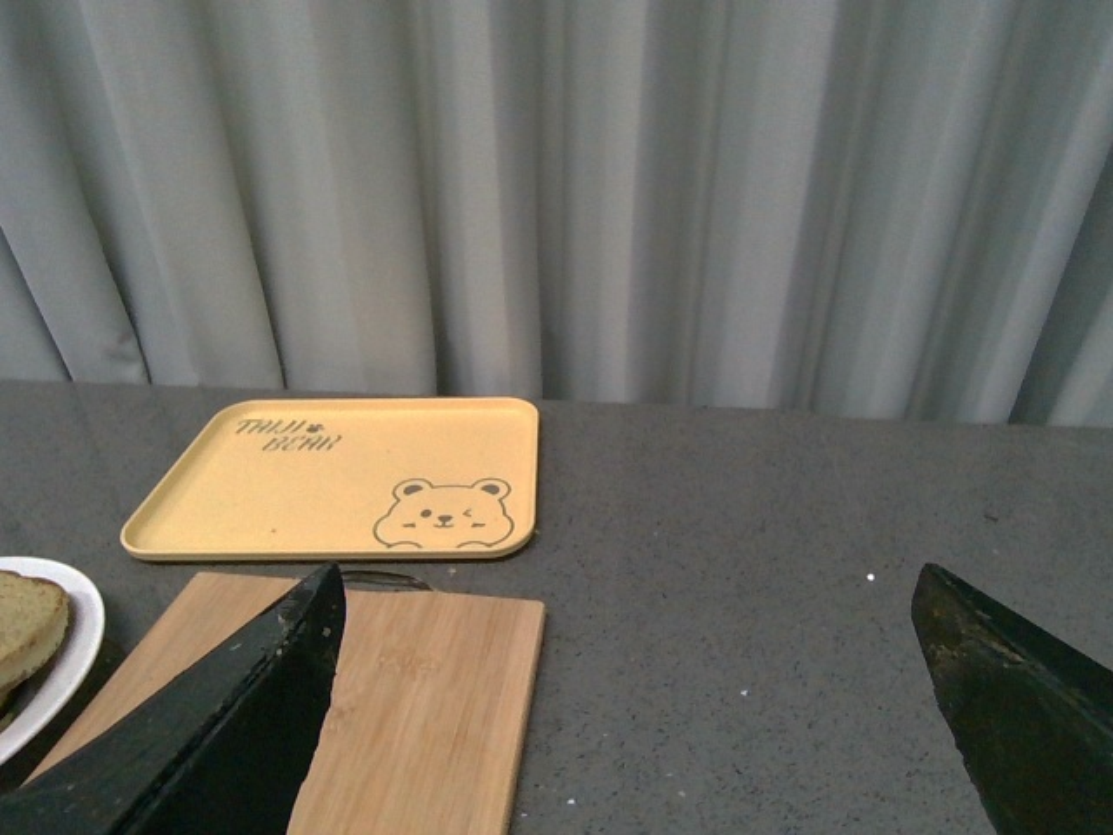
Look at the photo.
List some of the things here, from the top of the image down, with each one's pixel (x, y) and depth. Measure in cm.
1. gray curtain: [844, 207], 64.3 cm
2. yellow tray: [359, 479], 59.8 cm
3. bread: [33, 613], 40.4 cm
4. white plate: [49, 689], 38.6 cm
5. wooden cutting board: [423, 731], 36.1 cm

